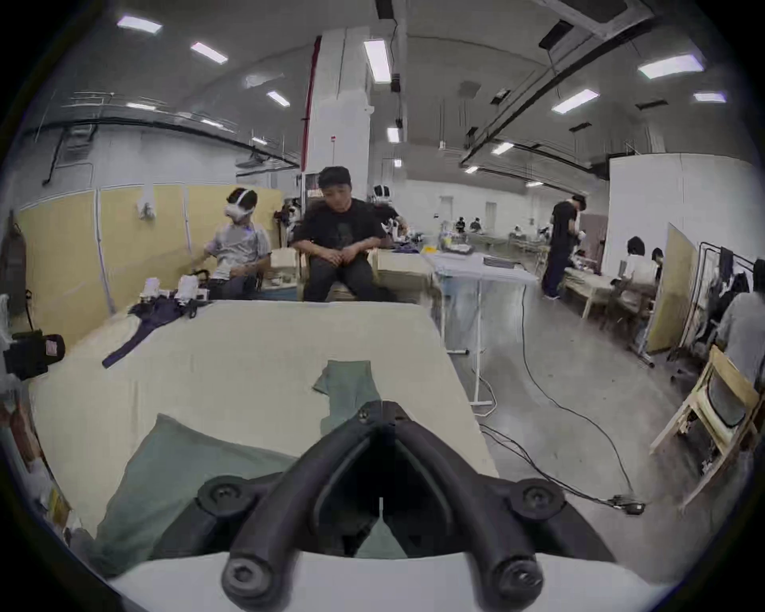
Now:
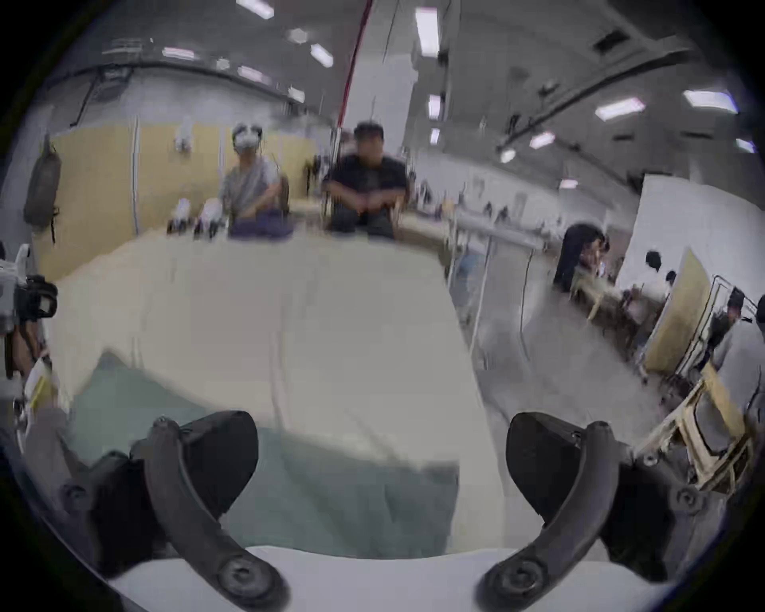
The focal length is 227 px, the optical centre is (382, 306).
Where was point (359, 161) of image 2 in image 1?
[328, 208]
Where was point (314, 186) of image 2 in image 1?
[285, 236]
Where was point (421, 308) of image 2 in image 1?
[419, 379]
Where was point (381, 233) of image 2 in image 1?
[359, 280]
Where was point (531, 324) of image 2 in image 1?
[527, 337]
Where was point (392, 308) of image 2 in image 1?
[386, 386]
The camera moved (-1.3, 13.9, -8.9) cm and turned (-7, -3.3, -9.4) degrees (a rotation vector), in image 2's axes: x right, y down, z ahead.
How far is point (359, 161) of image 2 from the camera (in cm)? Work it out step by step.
Same point in image 1: (328, 208)
Lens distortion: too large to triangulate
Depth ≈ 126.1 cm
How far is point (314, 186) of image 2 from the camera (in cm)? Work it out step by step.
Same point in image 1: (285, 236)
Lens distortion: too large to triangulate
Depth ≈ 318.7 cm
